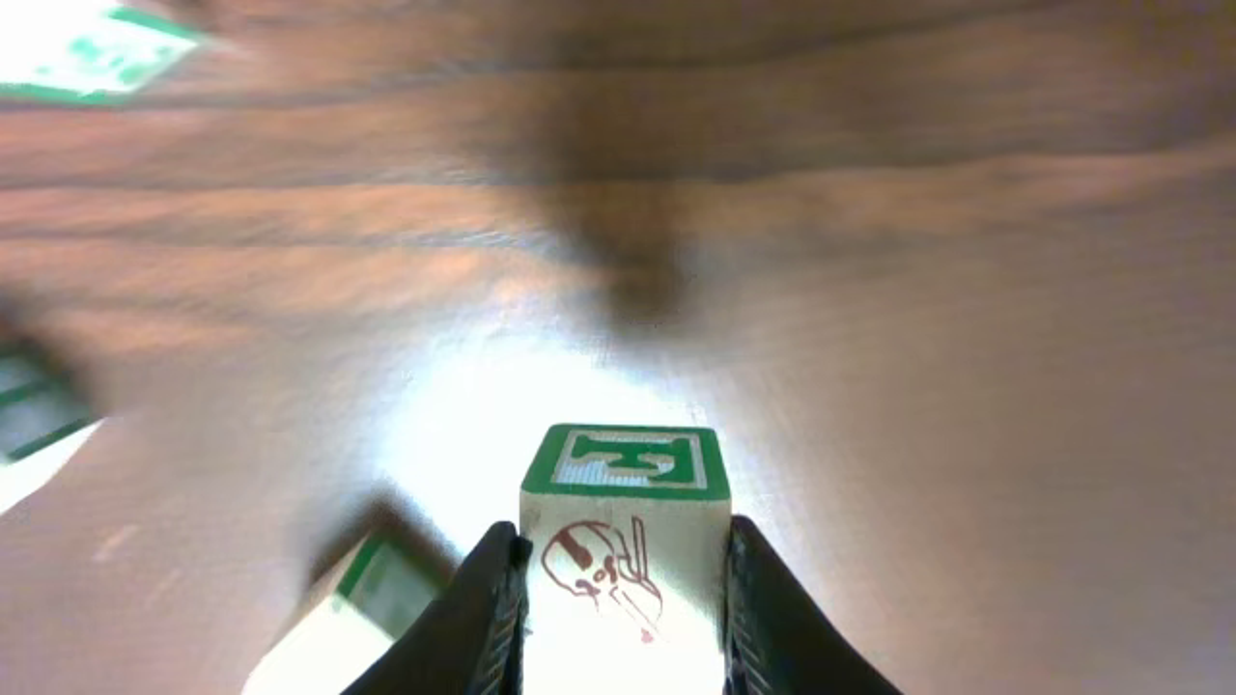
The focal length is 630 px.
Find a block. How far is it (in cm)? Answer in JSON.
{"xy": [624, 493], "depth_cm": 8.8}
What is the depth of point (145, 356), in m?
0.157
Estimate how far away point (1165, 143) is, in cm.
14.3
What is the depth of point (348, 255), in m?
0.150
